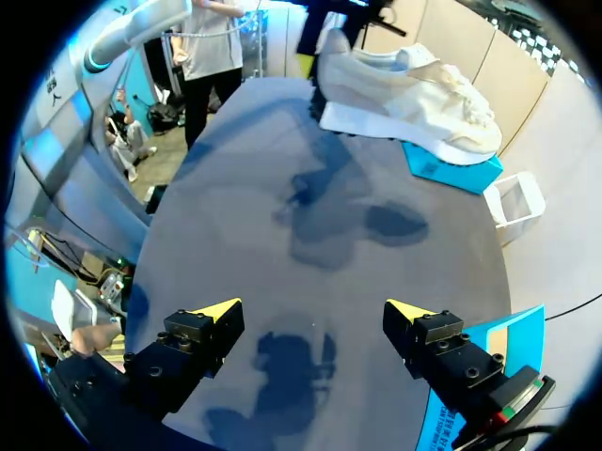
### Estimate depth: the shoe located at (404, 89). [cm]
14.5 cm

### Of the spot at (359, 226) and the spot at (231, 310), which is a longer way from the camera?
the spot at (359, 226)

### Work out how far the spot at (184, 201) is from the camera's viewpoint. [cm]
38.8 cm

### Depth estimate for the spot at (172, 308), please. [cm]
28.3 cm

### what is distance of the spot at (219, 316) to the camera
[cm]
8.3 cm

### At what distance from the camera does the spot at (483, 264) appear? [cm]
38.1 cm

